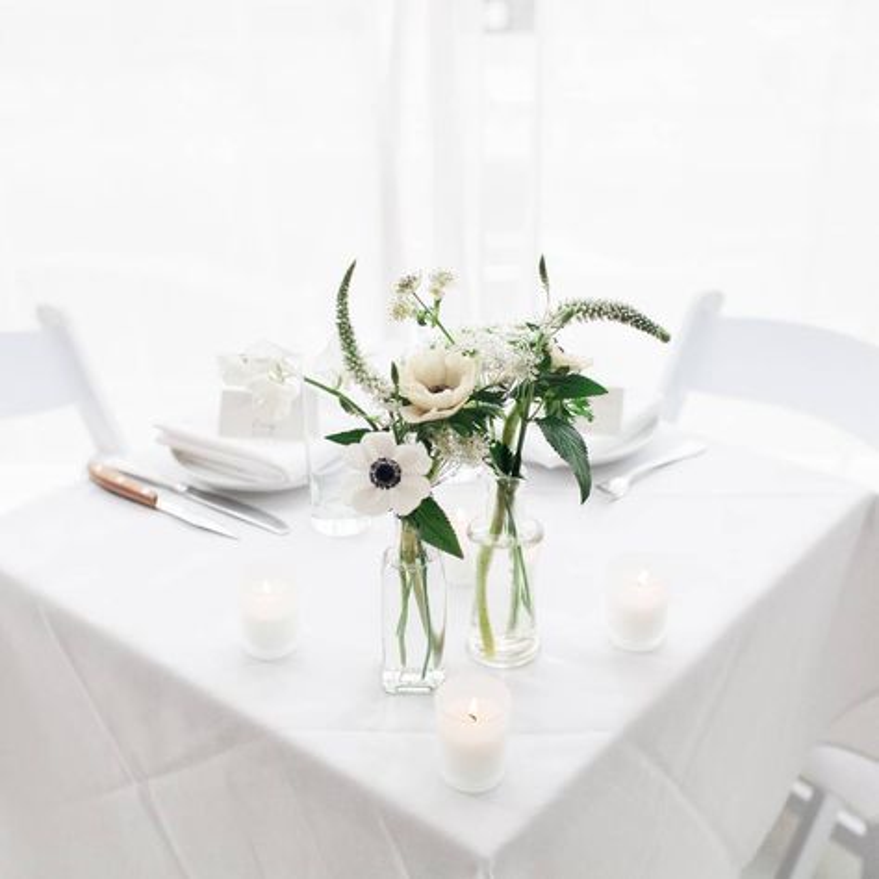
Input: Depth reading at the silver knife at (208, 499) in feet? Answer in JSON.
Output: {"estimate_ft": 5.2}
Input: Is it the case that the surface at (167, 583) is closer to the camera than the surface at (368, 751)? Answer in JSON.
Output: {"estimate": false}
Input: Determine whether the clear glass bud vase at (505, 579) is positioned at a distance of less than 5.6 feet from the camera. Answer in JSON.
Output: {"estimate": true}
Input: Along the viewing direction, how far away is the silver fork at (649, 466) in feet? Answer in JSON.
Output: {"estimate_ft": 5.4}
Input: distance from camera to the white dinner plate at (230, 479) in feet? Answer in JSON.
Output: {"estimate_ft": 5.2}
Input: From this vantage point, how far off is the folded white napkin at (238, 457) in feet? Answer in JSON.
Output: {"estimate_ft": 5.2}
